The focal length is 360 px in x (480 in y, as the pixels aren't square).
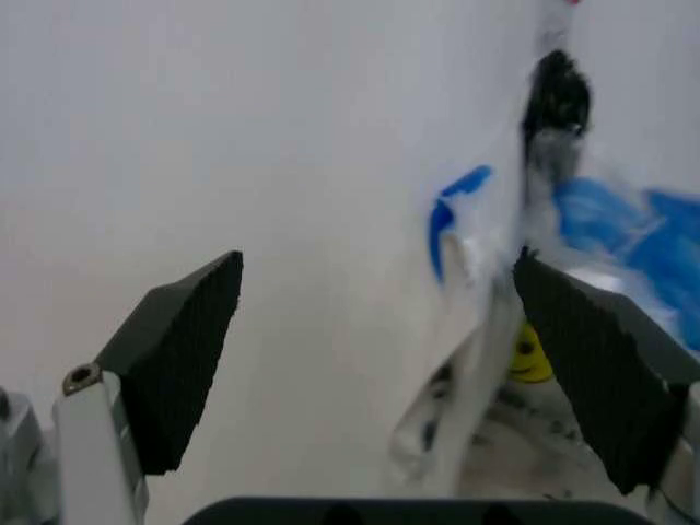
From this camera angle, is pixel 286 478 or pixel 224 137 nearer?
pixel 224 137

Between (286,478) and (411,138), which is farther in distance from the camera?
(286,478)

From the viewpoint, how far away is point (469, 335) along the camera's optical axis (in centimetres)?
38.2

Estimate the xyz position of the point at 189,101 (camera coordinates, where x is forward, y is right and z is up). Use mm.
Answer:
(407, -180, 141)

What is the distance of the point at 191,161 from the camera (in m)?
0.42

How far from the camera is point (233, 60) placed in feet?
1.31

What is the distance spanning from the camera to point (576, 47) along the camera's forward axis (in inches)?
16.35

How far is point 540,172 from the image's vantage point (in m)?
0.41

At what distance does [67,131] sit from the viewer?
407mm

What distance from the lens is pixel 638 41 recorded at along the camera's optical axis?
16.42 inches

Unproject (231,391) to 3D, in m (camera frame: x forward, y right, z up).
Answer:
(0.496, -0.161, -0.132)

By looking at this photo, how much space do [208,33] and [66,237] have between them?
0.26 meters

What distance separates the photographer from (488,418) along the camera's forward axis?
0.49m

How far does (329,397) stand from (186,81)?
353 mm

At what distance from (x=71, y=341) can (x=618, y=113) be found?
28.85 inches

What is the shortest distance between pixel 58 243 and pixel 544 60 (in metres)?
0.60

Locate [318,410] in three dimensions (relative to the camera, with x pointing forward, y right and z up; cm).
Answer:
(51.0, -4.0, -15.7)

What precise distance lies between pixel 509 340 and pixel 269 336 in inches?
11.62

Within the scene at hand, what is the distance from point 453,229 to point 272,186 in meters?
0.22

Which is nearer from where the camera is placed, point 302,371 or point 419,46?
point 419,46

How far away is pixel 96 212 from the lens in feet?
1.41
